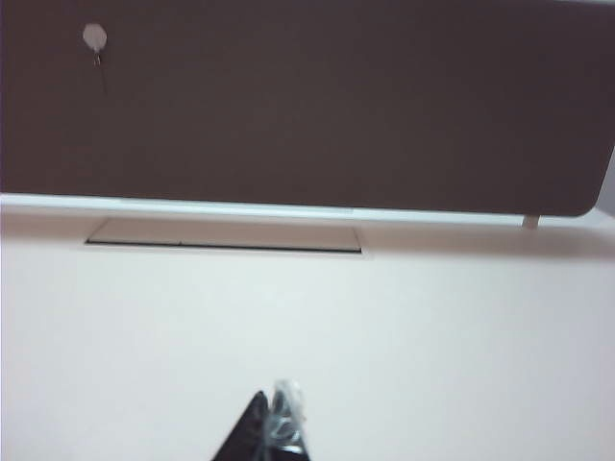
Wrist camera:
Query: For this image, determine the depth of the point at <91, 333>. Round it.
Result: 40 centimeters
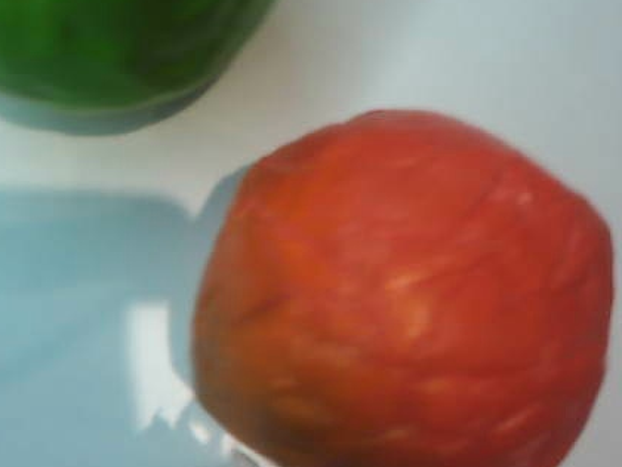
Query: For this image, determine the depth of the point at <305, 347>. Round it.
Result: 9 centimeters
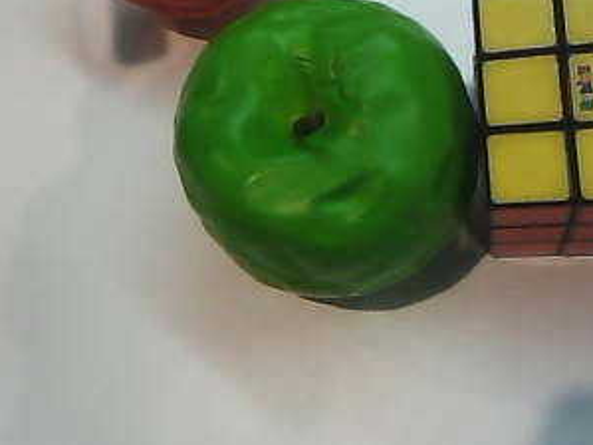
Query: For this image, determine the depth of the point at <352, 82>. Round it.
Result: 22 centimeters
